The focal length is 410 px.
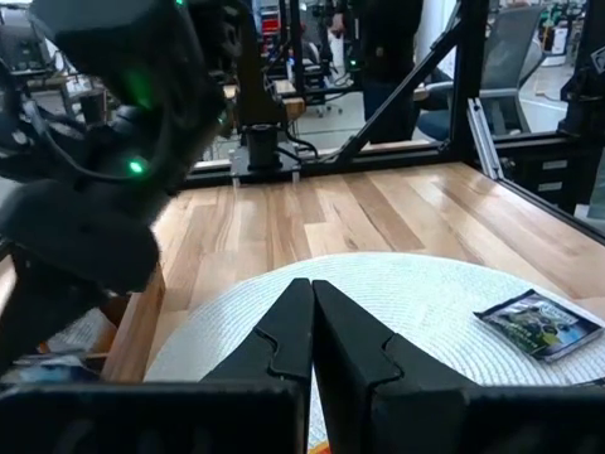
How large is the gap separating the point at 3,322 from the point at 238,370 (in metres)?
0.210

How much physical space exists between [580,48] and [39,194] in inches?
33.55

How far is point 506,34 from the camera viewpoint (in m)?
1.701

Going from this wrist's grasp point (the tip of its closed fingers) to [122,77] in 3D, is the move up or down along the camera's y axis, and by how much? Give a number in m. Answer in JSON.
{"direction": "up", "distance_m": 0.093}

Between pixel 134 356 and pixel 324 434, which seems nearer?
pixel 324 434

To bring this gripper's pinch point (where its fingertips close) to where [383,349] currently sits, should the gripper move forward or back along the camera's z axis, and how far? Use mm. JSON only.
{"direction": "back", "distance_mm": 43}

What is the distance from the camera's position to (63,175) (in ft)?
0.688

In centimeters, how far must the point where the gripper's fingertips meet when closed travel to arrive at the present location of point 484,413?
7.6

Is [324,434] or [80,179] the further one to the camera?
[324,434]

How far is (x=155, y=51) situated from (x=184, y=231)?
0.399m

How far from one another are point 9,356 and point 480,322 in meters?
0.339

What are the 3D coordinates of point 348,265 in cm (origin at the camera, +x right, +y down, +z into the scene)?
(4.9, 4.2, 44.8)

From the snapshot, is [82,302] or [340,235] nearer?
[82,302]

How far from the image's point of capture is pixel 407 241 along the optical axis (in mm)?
491

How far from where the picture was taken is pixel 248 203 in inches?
25.30

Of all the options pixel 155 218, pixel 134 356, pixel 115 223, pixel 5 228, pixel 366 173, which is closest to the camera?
pixel 5 228

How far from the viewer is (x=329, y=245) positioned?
497 mm

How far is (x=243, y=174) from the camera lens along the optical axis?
0.716 metres

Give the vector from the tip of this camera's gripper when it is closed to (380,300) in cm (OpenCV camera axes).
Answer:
(6.8, 4.9, 27.7)

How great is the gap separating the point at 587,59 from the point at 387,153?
0.349 metres

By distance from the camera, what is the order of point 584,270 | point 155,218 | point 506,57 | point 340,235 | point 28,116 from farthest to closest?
1. point 506,57
2. point 340,235
3. point 584,270
4. point 155,218
5. point 28,116

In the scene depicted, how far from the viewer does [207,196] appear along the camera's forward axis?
2.257ft

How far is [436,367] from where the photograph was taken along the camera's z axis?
62mm

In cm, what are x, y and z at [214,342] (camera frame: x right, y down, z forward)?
(-7.6, 10.0, 34.8)

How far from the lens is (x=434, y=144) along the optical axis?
78.2 centimetres

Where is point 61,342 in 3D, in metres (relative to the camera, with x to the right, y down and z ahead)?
(-0.174, 0.083, 0.282)

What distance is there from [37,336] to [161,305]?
19.5cm
